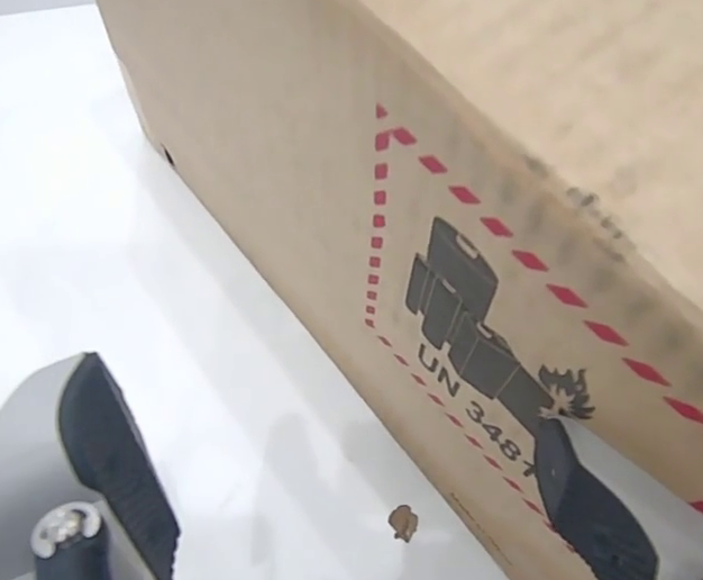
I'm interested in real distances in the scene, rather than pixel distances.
What distance is there between the spot at pixel (x=66, y=160) and the spot at pixel (x=211, y=368)?
14.9 cm
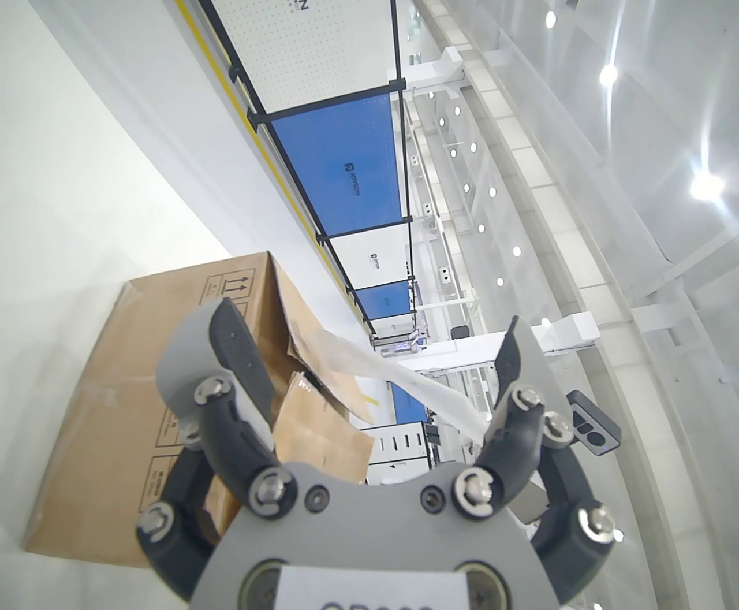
What distance is there between the spot at pixel (x=324, y=132) and the spot at pixel (x=276, y=156)?
48.6 cm
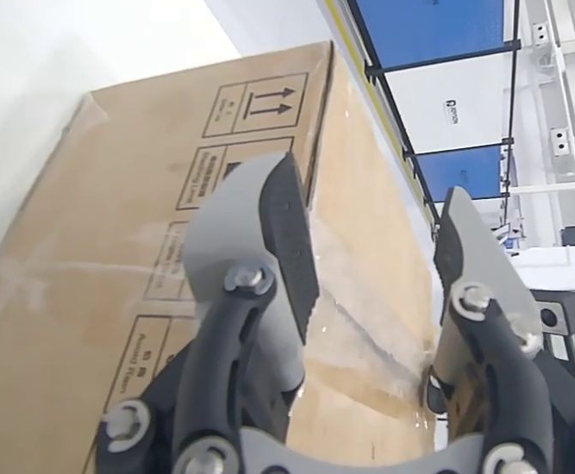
What distance is there between the spot at pixel (x=103, y=336) and the spot at pixel (x=335, y=21)?
265.6 cm
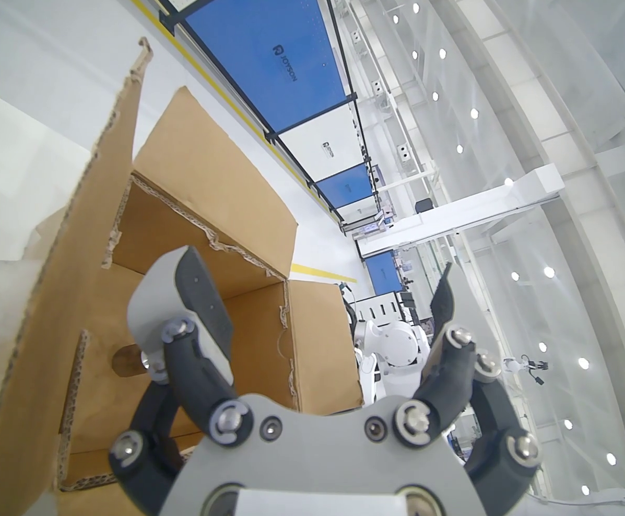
What distance is there between the spot at pixel (x=311, y=103) and the spot at pixel (x=576, y=139)?
672.0 cm
